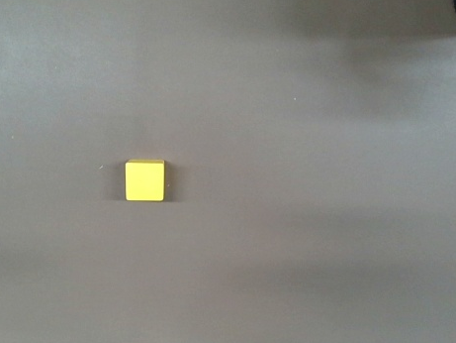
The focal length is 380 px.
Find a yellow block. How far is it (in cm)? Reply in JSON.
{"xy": [143, 173], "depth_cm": 49.7}
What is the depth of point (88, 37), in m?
0.504
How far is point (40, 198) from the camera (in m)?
0.560
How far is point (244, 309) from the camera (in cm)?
60.0
